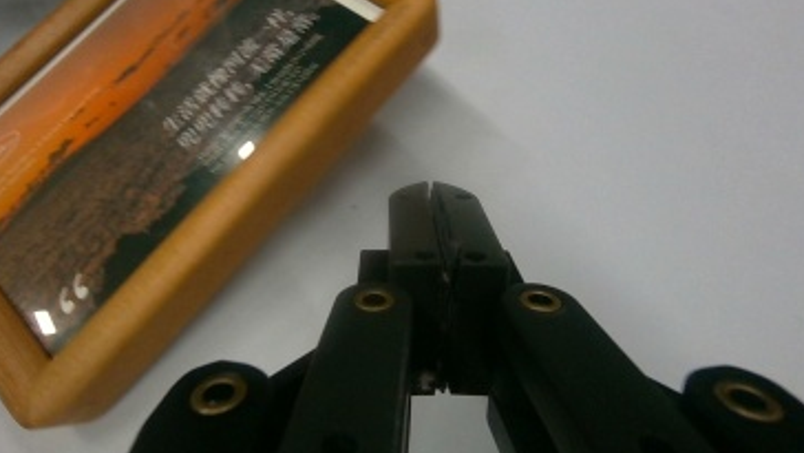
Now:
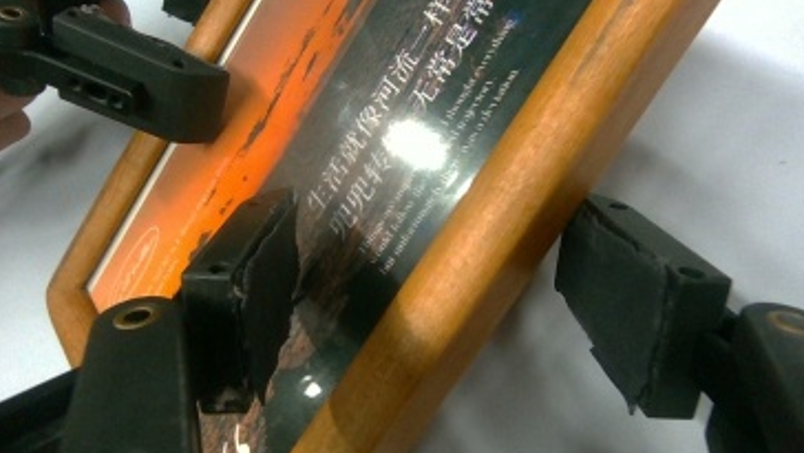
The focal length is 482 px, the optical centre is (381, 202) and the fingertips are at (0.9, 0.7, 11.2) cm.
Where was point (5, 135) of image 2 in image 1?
out of view
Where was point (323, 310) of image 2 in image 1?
[164, 194]
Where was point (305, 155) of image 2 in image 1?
[167, 94]
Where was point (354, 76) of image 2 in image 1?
[213, 47]
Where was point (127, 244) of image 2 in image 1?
out of view
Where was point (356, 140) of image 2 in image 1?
[208, 88]
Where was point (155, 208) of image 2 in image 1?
[18, 117]
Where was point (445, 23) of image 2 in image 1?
[279, 27]
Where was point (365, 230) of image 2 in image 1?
[204, 146]
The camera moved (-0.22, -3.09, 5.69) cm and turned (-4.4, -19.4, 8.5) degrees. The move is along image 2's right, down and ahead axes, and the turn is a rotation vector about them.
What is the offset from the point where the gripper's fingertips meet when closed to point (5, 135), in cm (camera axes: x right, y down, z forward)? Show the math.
In image 1: out of view, so can't triangulate
Depth ≈ 18.4 cm
Right of the camera ≈ -14.5 cm
Down from the camera ≈ -2.6 cm
Offset = (right, down, depth) - fingertips = (-14.5, -2.6, 18.4) - (0.9, 0.7, 11.2) = (-15.4, -3.3, 7.2) cm
Between the fingers? no
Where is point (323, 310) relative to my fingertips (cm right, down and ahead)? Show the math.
In image 1: (164, 194)
Lens distortion: small
With the camera's turn undone = (164, 194) rotated by (4.4, 19.4, -8.5) degrees = (338, 177)
Shift in y = 177 - 310 = -133 px
Pixels from centre = 177 - 202 = -25 px
Depth = (focal length * move down - pixels from centre * move ahead) / shift = (482 * (-3.09) - (-25) * 5.69) / (-133) = (-1489.38 - (-142.25)) / (-133) = -1347.13 / (-133) = 10.1 cm
Right of the camera = (x - centre x) * depth / focal length = (323 - 381) * 10.1 / 482 = -1.2 cm
Down from the camera = (y - centre y) * depth / focal length = (310 - 202) * 10.1 / 482 = 2.3 cm
Offset = (right, down, depth) - fingertips = (-1.2, 2.3, 10.1) - (0.9, 0.7, 11.2) = (-2.1, 1.6, -1.1) cm
Between the fingers? maybe
